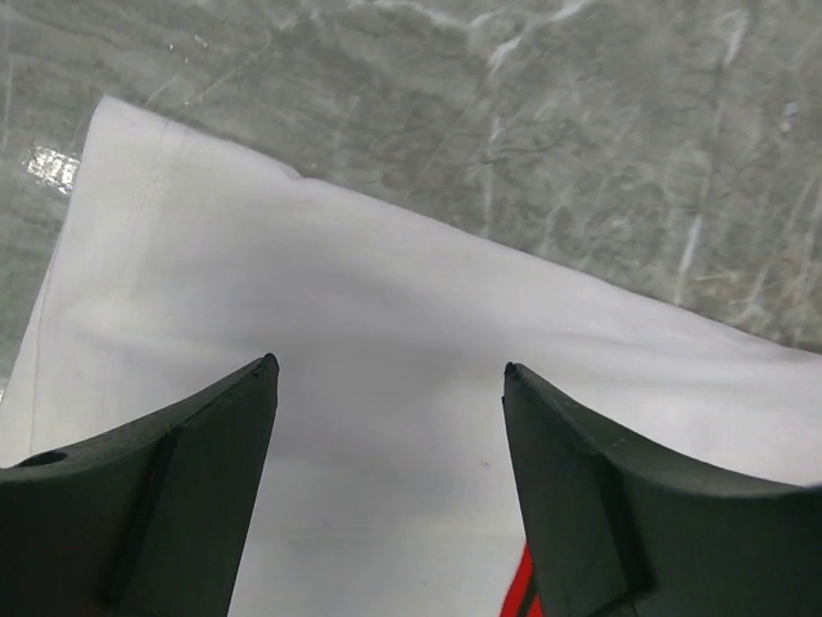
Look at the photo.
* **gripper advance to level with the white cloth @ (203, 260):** 0.05 m.
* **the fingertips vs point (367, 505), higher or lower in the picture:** Higher.
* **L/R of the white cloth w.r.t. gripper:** Left.
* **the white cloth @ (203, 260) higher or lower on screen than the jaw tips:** Higher.
